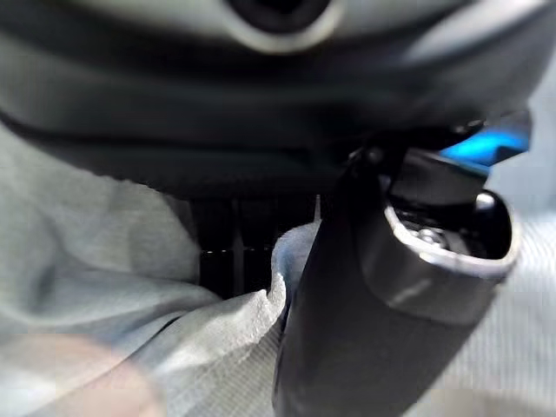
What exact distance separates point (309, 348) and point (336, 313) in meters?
0.02

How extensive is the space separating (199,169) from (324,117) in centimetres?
4.9

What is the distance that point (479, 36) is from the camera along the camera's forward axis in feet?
0.16

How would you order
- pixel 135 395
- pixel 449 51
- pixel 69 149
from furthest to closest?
pixel 135 395, pixel 69 149, pixel 449 51

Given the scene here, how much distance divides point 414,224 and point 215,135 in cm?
5.4

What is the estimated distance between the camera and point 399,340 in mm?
65

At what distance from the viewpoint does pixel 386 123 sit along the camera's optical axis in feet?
0.22

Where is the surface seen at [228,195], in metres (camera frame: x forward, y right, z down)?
(0.103, -0.024, -0.009)

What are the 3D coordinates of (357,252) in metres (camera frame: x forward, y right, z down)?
(0.066, 0.017, 0.008)

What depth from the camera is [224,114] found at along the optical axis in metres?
0.06

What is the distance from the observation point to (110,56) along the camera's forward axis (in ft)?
0.16

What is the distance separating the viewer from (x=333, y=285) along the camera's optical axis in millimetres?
78

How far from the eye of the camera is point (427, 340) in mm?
66

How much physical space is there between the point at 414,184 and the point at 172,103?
61 mm

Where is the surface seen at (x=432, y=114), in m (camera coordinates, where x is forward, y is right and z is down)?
(0.062, 0.034, -0.025)

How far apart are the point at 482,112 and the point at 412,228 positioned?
0.03 meters

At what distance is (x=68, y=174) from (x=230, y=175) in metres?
0.08

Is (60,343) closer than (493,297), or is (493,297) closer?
(493,297)

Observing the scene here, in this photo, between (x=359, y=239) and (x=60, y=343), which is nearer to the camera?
(x=359, y=239)

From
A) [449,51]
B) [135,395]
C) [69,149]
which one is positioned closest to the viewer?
[449,51]

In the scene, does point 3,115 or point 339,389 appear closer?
point 3,115

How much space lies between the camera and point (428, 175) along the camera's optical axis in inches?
2.60

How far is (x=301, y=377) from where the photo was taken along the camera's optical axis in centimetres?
9.6
